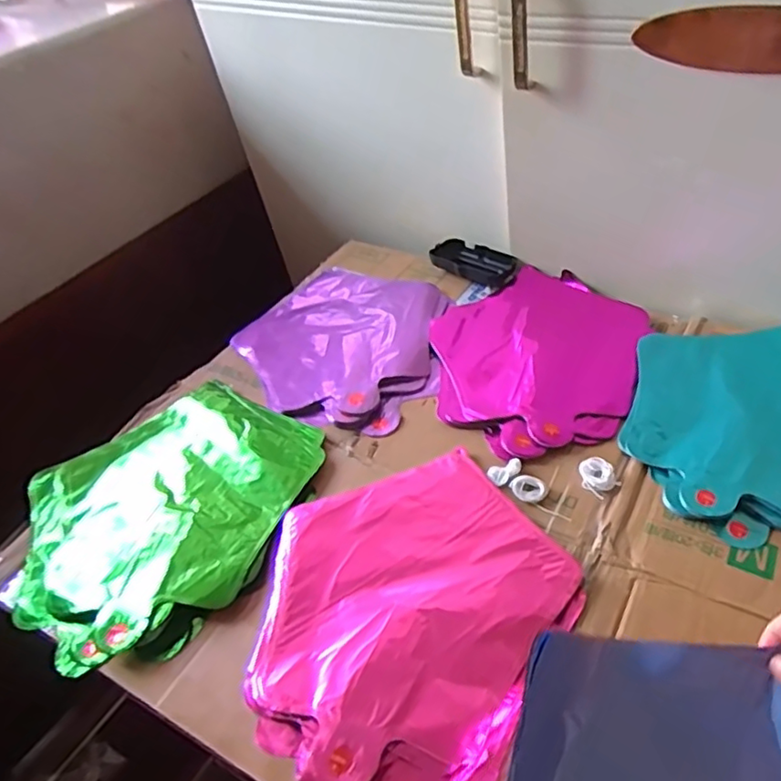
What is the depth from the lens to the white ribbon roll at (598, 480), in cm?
53.4
